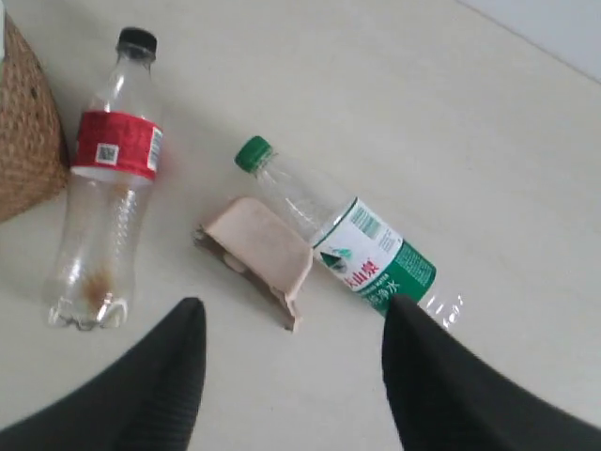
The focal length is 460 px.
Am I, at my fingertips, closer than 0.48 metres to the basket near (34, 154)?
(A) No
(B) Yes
B
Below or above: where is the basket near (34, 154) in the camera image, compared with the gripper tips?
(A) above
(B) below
A
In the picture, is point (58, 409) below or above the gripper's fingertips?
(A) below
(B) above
A
